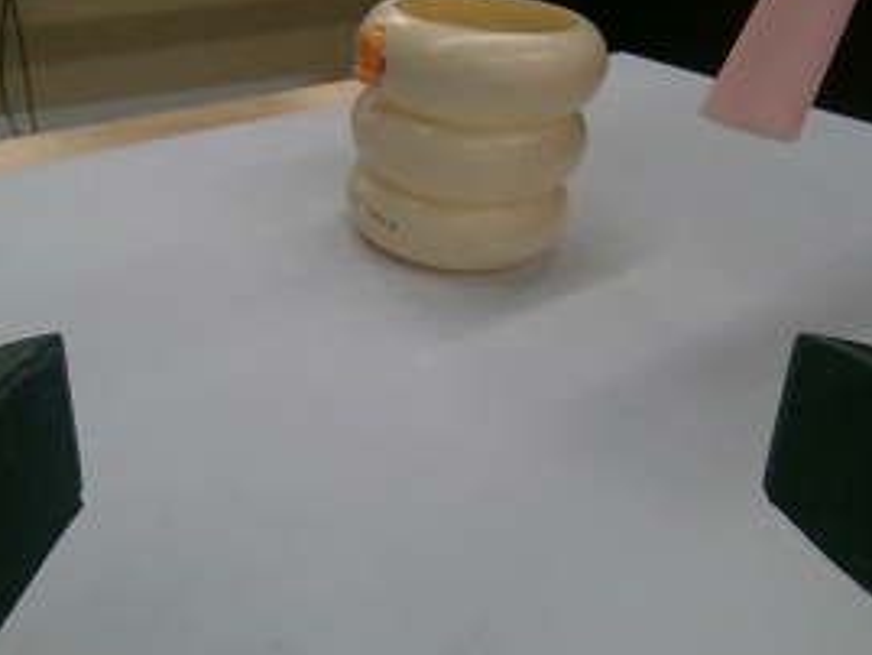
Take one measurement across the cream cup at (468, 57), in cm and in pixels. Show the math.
Physical size ≈ 9.7 cm
Edges: (357, 46), (605, 71)
Size in the image = √((605 − 357)² + (71 − 46)²) = 249 px
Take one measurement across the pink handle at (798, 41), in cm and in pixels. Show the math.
Physical size ≈ 2.6 cm
Edges: (750, 20), (830, 55)
Size in the image = √((830 − 750)² + (55 − 20)²) = 87 px
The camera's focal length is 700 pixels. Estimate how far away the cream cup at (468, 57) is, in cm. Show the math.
Depth = focal length × physical size / size in the image = 700 × 9.7 / 249 = 27.3 cm
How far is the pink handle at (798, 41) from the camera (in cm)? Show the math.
Depth = focal length × physical size / size in the image = 700 × 2.6 / 87 = 20.9 cm
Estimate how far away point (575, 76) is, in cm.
26.3
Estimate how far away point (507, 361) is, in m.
0.258
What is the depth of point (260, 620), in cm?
16.9
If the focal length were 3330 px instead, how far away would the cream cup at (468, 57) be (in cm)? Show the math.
Depth = focal length × physical size / size in the image = 3330 × 9.7 / 249 = 129.7 cm
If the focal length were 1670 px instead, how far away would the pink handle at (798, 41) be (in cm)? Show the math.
Depth = focal length × physical size / size in the image = 1670 × 2.6 / 87 = 49.9 cm
